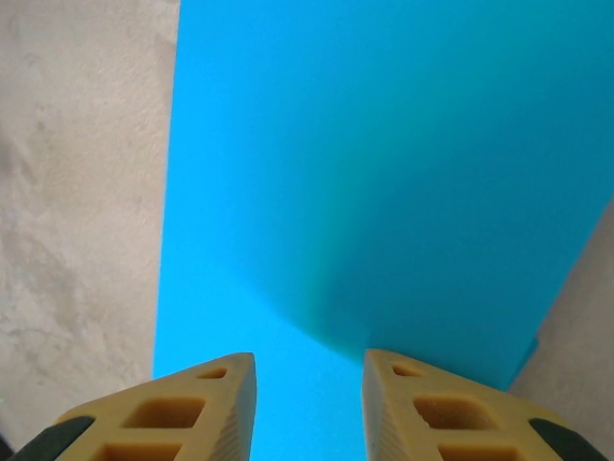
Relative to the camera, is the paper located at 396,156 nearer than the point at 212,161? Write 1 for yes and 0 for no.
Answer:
1
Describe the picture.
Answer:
A bright blue sheet with a curved shadow across it lies on a worn grey-beige surface, with two yellowish gripper jaws at the bottom edge.
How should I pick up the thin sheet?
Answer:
Grip it gently by an edge so it doesn't crumple or tear.
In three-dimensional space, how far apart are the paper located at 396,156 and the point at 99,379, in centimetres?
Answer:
approximately 18.4 cm
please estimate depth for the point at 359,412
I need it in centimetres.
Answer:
approximately 10.5 cm
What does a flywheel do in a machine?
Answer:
It stores rotational energy and helps keep the machine's speed steady.
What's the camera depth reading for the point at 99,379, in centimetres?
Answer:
approximately 19.8 cm
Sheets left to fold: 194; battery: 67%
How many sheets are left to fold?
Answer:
194 sheets.
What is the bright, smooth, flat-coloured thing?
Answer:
It looks like a blue sheet, probably paper or card.
